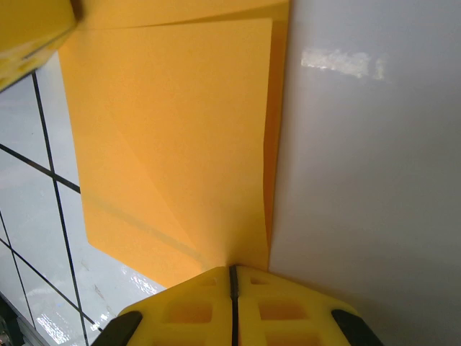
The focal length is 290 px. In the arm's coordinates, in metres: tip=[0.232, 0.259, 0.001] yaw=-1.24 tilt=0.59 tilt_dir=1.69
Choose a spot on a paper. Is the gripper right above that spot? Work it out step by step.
Paper: at (175, 119)
Where the gripper would land: (236, 281)
Error right in the image ≈ -0.018 m
Error up in the image ≈ 0.052 m
Image right, in the arm's axes = (cos(yaw), sin(yaw)) = (cos(-1.24), sin(-1.24)) = (0.325, -0.946)
Image up, in the arm's axes = (-sin(yaw), cos(yaw)) = (0.946, 0.325)
Move = error right × image right + error up × image up = -0.018 × (0.325, -0.946) + 0.052 × (0.946, 0.325) = (0.043, 0.034) m
Target = tip + move = (0.232, 0.259) + (0.043, 0.034) = (0.275, 0.293) m
Length of the move = √(0.043² + 0.034²) = 0.055 m
Lined up (within 0.02 m)? 0.055 ≥ 0.02, so no
